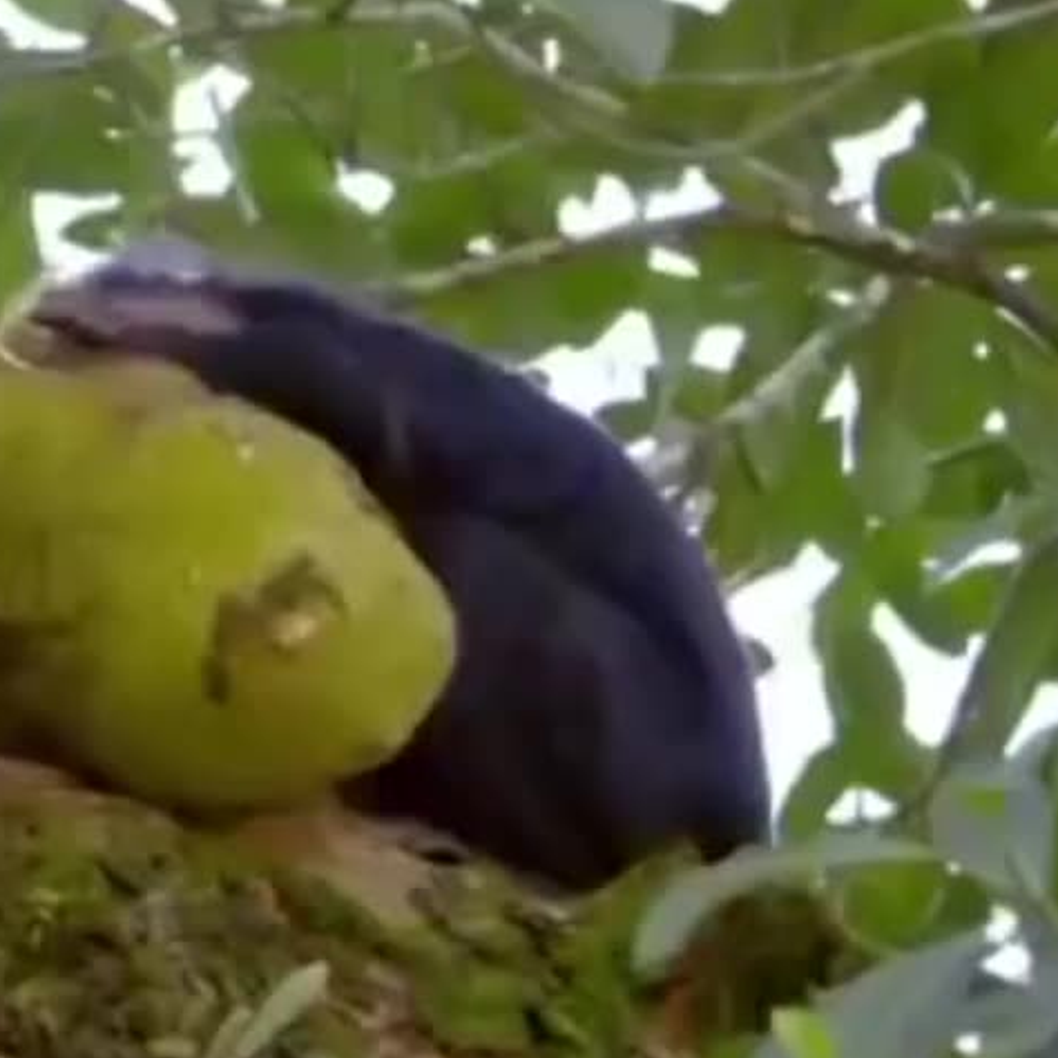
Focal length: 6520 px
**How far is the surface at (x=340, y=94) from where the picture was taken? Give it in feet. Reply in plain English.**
Maybe 14.6ft.

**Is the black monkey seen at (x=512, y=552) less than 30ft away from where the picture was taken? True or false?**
True

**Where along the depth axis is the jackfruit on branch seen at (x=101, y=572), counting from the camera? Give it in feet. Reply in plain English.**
11.3ft from the camera.

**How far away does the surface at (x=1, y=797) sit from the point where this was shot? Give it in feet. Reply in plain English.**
It's roughly 11.1ft from the lens.

